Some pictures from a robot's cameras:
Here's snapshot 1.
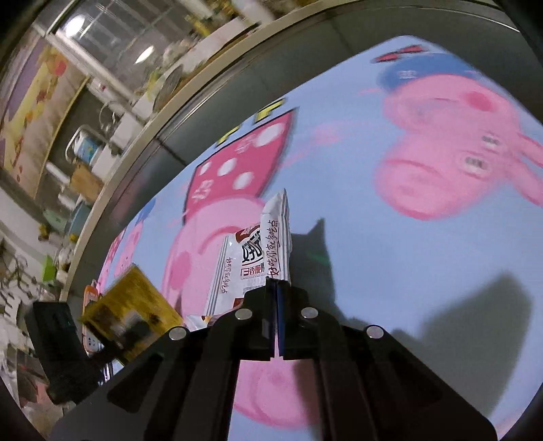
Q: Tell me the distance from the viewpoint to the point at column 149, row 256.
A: ~30.8 cm
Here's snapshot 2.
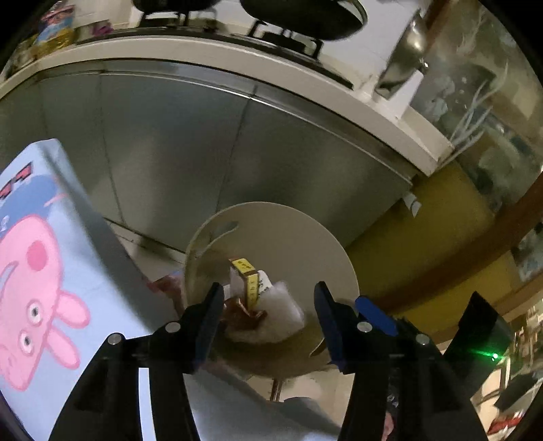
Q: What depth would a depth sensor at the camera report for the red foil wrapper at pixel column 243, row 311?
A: ~30.3 cm
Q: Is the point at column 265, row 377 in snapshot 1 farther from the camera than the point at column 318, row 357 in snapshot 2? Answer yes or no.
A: No
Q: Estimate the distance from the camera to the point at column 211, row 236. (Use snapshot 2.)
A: ~25.1 cm
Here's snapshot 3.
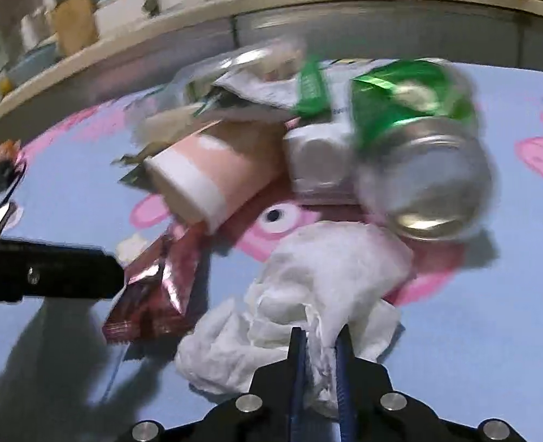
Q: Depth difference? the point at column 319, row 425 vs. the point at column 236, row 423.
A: ~4.4 cm
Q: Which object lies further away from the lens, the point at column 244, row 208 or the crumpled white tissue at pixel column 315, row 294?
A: The point at column 244, row 208
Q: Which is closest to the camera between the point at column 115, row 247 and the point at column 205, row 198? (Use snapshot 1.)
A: The point at column 205, row 198
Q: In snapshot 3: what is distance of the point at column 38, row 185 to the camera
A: ~38.6 cm
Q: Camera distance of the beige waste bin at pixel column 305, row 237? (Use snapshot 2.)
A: ~29.6 cm
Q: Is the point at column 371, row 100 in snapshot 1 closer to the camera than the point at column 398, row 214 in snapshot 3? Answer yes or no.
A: No
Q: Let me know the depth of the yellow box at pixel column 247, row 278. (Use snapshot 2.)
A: ~29.4 cm
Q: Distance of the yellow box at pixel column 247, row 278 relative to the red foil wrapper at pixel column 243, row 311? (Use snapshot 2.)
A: ~5.6 cm
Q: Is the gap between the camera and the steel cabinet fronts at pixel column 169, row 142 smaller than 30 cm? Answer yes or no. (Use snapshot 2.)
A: No
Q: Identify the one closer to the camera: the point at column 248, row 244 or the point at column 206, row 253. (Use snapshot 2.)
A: The point at column 206, row 253
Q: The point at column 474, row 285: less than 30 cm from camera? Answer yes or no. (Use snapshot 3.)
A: Yes
